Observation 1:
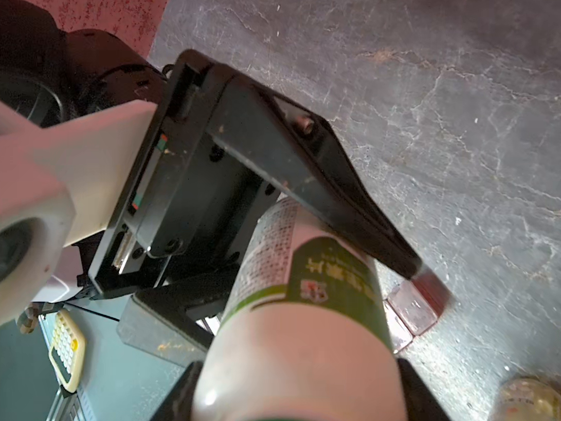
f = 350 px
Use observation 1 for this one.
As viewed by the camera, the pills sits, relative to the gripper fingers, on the right.
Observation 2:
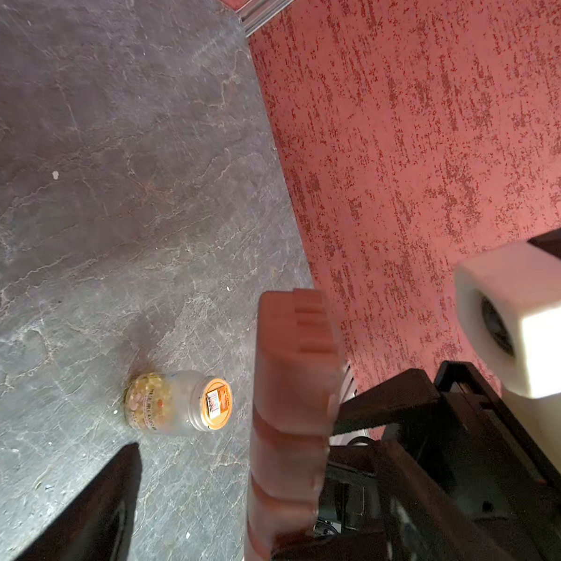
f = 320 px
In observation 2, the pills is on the left.
